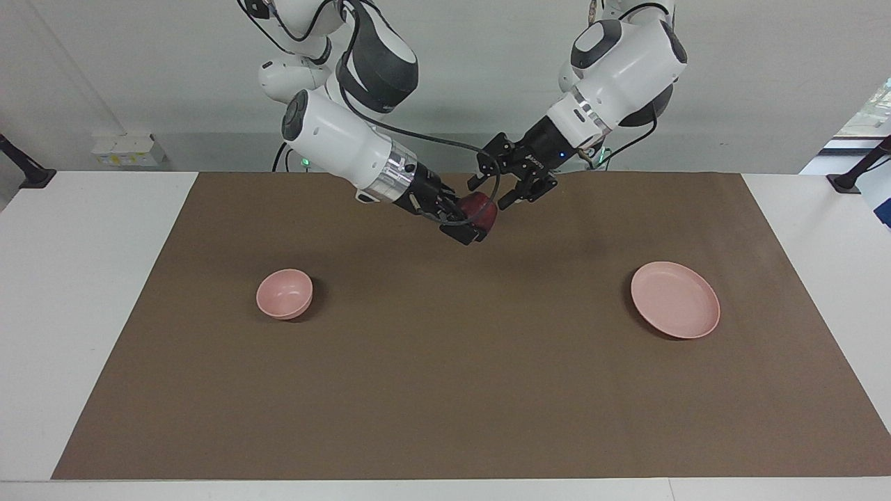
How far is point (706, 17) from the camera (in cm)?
153.0
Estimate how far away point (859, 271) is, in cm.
106.5
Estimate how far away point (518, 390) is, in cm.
87.2
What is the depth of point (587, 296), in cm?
100.2
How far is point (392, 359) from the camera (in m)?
0.906
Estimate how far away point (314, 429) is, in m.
0.822
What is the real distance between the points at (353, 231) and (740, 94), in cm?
172.8
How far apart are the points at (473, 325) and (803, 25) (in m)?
1.692
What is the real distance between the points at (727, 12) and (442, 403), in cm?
167.3
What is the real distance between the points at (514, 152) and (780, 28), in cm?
158.4
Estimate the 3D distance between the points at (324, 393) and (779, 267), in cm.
112.0
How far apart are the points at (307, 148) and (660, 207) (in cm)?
98.3
